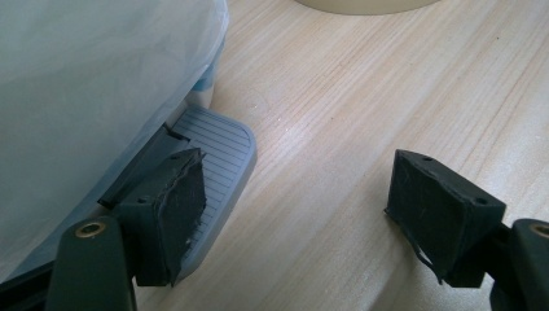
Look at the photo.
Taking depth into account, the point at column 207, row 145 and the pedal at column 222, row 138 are 0.8 cm apart.
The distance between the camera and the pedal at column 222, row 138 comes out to 12.5 cm.
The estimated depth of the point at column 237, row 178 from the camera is 11.9 cm.
